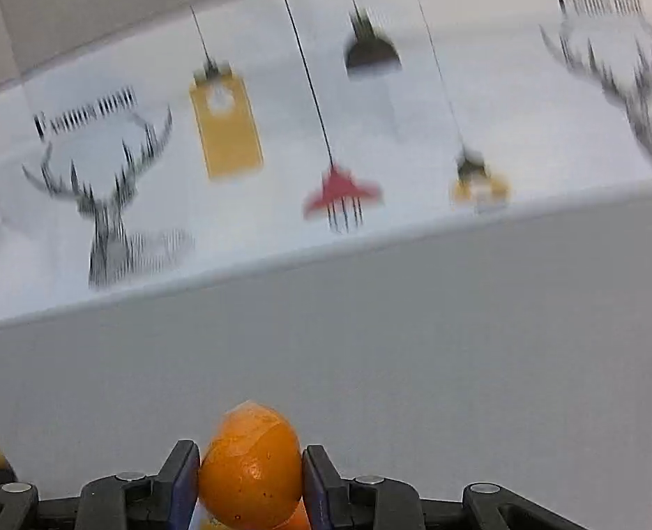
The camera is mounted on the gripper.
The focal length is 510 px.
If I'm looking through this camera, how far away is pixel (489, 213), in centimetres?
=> About 47.0 centimetres.
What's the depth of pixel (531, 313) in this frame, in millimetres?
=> About 373 millimetres.
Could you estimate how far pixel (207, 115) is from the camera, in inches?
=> About 21.1 inches.
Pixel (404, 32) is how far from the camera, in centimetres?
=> About 51.0 centimetres.
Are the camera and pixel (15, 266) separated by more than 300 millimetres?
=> Yep.
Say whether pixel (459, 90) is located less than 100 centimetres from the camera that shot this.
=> Yep.
